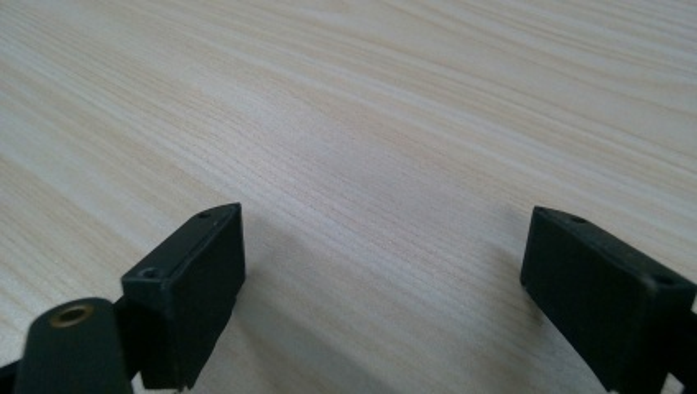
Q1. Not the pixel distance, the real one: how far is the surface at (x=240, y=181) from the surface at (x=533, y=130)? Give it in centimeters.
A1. 10.6 cm

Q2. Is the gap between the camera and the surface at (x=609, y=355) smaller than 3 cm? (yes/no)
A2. No

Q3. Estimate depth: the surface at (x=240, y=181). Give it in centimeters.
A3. 12.1 cm

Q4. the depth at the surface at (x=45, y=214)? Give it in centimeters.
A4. 11.6 cm

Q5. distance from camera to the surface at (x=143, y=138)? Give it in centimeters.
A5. 13.0 cm

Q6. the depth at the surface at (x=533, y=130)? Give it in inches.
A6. 5.1 in

